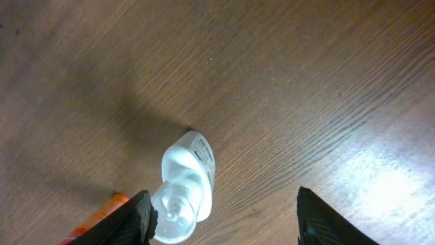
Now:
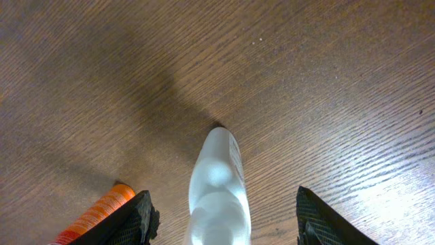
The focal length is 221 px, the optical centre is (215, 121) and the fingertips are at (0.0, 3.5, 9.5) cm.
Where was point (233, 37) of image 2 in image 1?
[190, 60]
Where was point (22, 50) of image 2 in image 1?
[23, 95]
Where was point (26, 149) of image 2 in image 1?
[31, 177]
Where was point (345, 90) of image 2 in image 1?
[282, 86]
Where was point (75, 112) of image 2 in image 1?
[71, 139]
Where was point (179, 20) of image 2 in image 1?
[147, 53]
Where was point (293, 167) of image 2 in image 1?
[255, 154]
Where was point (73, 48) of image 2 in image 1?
[66, 87]
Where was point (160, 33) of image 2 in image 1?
[134, 66]
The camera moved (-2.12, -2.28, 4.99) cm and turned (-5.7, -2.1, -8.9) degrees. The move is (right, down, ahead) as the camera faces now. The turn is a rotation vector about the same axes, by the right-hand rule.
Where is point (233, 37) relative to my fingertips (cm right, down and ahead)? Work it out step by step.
Match in image 1: (190, 60)
Lens distortion: small
Corrected for the turn = (190, 60) rotated by (5.7, 2.1, 8.9) degrees = (209, 33)
Shift in x = 209 - 233 = -24 px
Pixels from centre = 209 - 215 = -6 px
Depth = (focal length * move right - pixels from centre * move ahead) / shift = (221 * (-2.12) - (-6) * 4.99) / (-24) = (-468.52 - (-29.94)) / (-24) = -438.58 / (-24) = 18.3 cm
Right of the camera = (x - centre x) * depth / focal length = (233 - 215) * 18.3 / 221 = 1.5 cm
Down from the camera = (y - centre y) * depth / focal length = (37 - 121) * 18.3 / 221 = -7.0 cm
From the fingertips = (right, down, depth) - fingertips = (1.5, -7.0, 18.3) - (0.0, 3.5, 9.5) = (1.5, -10.5, 8.8) cm
Between the fingers? no
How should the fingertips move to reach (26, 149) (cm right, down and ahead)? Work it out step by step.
Match in image 1: (31, 177)
Lens distortion: small
Corrected for the turn = (31, 177) rotated by (5.7, 2.1, 8.9) degrees = (42, 126)
Shift in y = 126 - 149 = -23 px
Pixels from centre = 126 - 121 = 5 px
Depth = (focal length * move down - pixels from centre * move ahead) / shift = (221 * (-2.28) - 5 * 4.99) / (-23) = (-503.88 - 24.95) / (-23) = -528.83 / (-23) = 23.0 cm
Right of the camera: about -20.0 cm
Down from the camera: about 2.9 cm
From the fingertips = (right, down, depth) - fingertips = (-20.0, 2.9, 23.0) - (0.0, 3.5, 9.5) = (-20.0, -0.6, 13.5) cm
Between the fingers? no
